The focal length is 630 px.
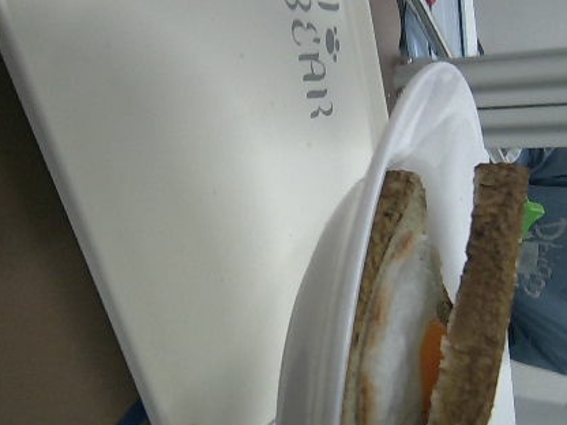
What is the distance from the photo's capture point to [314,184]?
371mm

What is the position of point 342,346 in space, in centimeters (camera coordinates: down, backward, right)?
(3.1, -14.6, 1.3)

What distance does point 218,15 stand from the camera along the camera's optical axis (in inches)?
11.23

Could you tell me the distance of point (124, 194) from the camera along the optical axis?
23.6 centimetres

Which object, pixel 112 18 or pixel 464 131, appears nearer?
pixel 112 18

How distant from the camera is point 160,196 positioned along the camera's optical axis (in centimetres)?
25.3

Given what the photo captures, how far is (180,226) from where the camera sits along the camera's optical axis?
26.5 cm

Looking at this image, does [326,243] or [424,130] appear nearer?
[326,243]

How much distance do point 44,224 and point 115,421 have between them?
0.269 feet

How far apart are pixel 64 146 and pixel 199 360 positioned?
0.116m

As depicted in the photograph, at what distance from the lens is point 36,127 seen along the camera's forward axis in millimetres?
194

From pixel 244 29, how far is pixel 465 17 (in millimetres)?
729

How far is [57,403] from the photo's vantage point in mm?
213

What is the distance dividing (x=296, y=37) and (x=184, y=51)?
102mm

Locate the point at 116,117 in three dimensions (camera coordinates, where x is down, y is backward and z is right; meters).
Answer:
(-0.035, -0.231, -0.061)

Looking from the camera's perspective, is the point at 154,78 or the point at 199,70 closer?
the point at 154,78

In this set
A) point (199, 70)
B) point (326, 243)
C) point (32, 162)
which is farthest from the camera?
point (199, 70)

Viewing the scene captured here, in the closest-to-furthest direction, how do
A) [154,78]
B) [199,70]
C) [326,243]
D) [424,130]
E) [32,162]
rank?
1. [326,243]
2. [32,162]
3. [424,130]
4. [154,78]
5. [199,70]

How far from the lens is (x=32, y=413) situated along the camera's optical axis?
0.204 m

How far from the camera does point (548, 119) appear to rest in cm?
43.2

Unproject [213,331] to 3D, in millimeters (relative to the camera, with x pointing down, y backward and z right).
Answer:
(54, -287, -32)

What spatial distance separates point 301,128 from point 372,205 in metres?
0.199

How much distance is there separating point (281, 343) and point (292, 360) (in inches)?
7.25
